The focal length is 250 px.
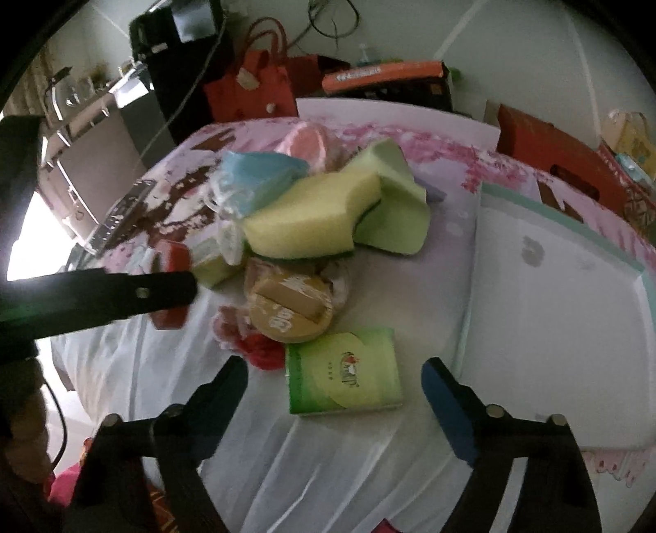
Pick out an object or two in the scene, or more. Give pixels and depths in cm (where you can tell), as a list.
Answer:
- round gold tin [291,308]: 13.9 cm
- blue face mask [258,176]
- yellow sponge [311,213]: 13.4 cm

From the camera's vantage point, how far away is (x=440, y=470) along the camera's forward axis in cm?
11.0

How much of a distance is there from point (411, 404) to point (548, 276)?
178 millimetres

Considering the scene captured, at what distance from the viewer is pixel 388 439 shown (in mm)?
126

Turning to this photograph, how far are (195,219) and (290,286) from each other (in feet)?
0.62

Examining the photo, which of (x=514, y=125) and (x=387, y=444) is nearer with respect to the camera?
(x=387, y=444)

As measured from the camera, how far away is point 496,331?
15.3cm

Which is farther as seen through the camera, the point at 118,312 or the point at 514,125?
the point at 514,125

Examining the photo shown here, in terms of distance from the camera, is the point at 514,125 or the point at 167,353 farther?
the point at 514,125

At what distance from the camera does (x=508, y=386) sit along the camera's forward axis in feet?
0.43

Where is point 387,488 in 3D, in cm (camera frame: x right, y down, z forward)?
(3.1, 11.4, 10.9)

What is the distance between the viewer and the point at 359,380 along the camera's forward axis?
0.418ft

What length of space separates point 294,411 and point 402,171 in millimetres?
200

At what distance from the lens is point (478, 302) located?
0.17m

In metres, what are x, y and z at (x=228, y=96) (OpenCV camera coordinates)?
(-0.263, -0.489, 0.458)

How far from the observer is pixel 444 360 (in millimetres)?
149

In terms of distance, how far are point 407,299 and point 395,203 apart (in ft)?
0.26

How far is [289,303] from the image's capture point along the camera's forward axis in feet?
0.46
